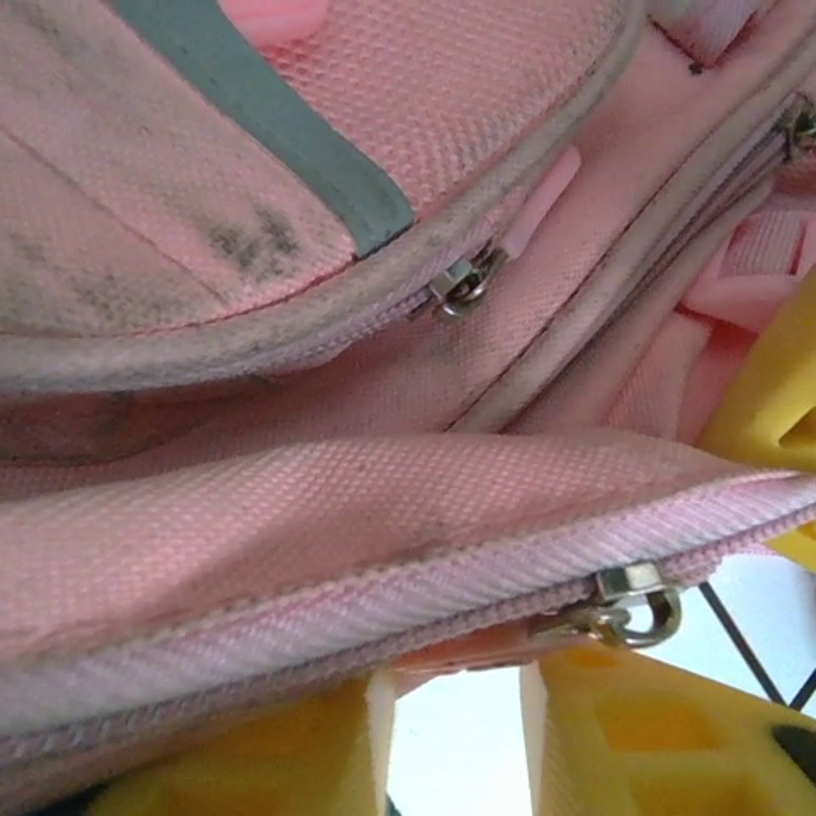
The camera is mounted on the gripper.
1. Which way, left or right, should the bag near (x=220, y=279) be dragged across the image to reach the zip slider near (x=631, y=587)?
right
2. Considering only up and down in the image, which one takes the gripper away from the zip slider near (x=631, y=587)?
down
